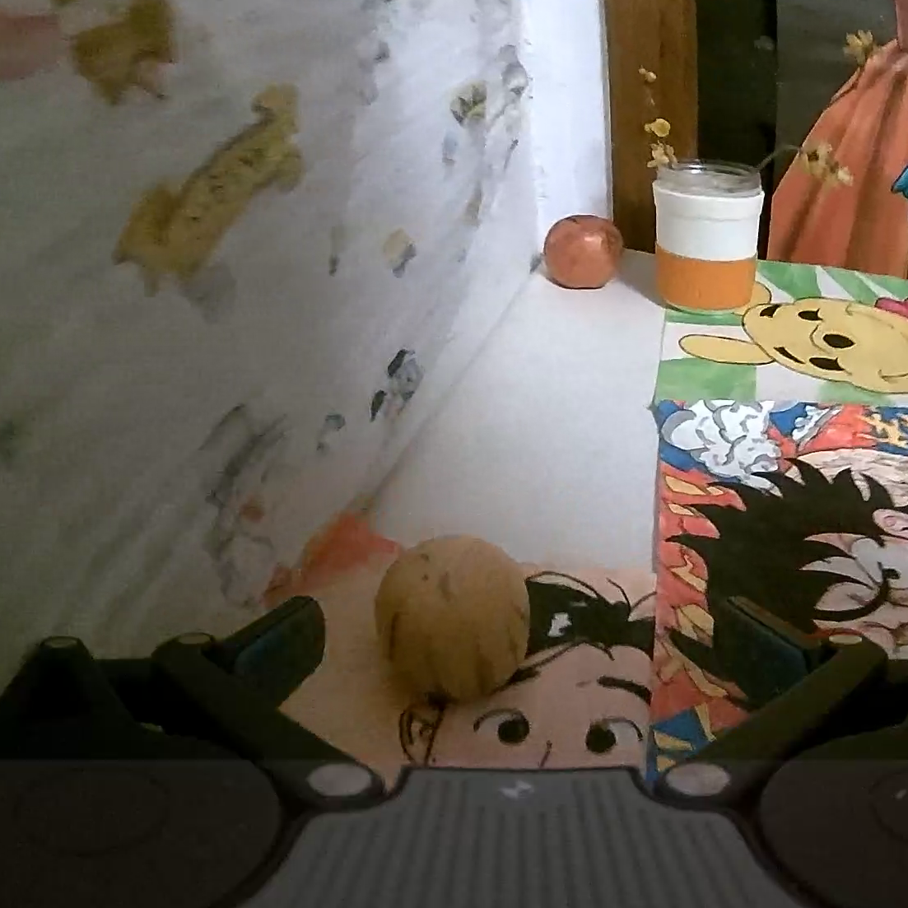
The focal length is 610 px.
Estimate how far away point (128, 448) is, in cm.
10.9
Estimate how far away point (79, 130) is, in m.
0.079
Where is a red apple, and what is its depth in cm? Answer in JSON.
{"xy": [581, 250], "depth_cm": 46.4}
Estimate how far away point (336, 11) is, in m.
0.148
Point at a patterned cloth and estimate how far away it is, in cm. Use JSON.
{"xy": [183, 212], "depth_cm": 11.3}
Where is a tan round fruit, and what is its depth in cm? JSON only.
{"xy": [452, 616], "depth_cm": 17.6}
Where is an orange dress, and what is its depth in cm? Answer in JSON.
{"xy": [870, 186], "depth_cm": 61.8}
